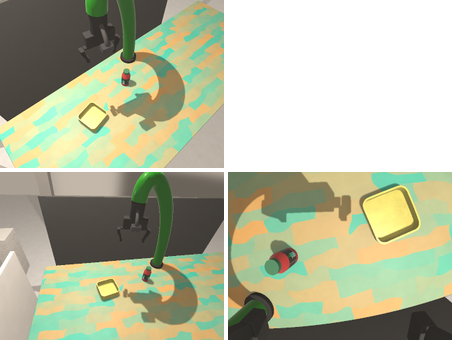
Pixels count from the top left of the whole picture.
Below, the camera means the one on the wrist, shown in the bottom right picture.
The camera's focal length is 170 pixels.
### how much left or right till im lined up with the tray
That's 106 mm to the right.

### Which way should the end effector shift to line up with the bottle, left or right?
Confirmed: left.

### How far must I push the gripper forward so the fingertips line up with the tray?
Roughly 282 mm.

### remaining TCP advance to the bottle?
It's 201 mm.

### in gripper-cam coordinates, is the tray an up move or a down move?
Move the hand up.

